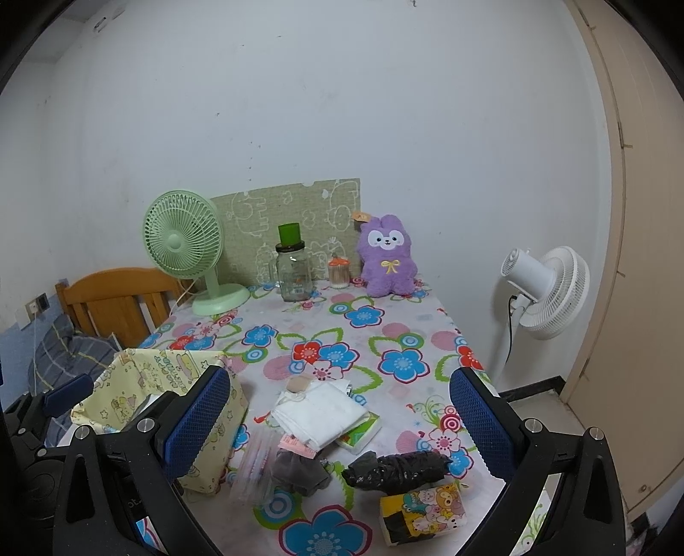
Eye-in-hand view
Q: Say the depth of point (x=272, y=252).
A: 75.4 centimeters
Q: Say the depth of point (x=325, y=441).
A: 22.4 centimeters
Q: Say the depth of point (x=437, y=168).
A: 64.8 centimeters
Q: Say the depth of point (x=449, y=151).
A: 62.5 centimeters
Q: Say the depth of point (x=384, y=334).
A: 48.6 centimeters
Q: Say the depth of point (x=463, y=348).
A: 41.7 centimeters
